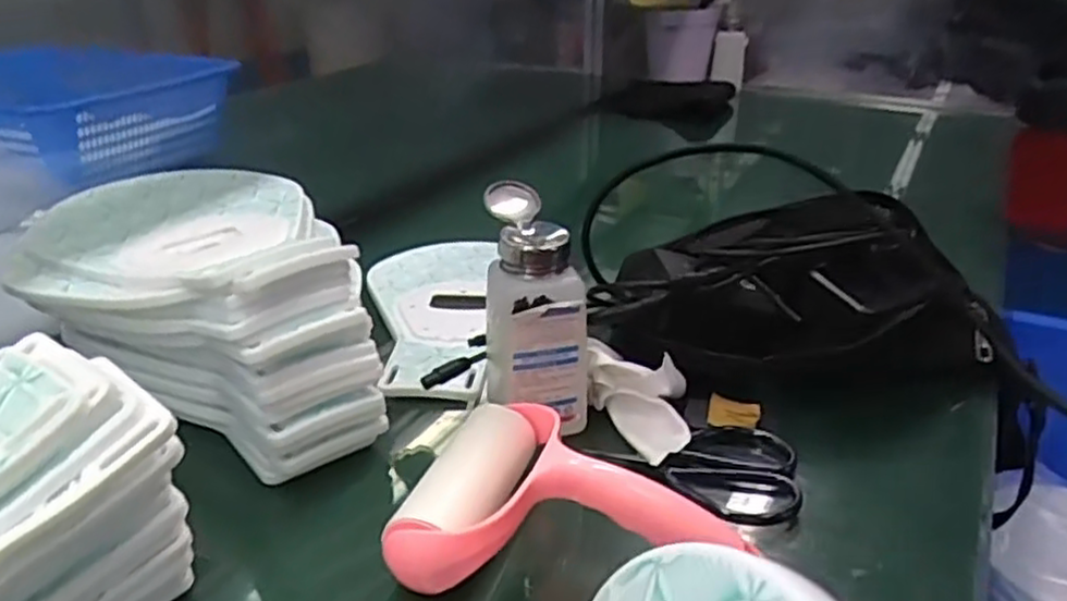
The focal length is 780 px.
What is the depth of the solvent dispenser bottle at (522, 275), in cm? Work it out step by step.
Opposite edges: (501, 180), (578, 433)
Real size ≈ 15.6 cm
Apparent size = √((578 − 501)² + (433 − 180)²) = 264 px
Distance = focal length × real size / apparent size = 780 × 15.6 / 264 = 46.1 cm
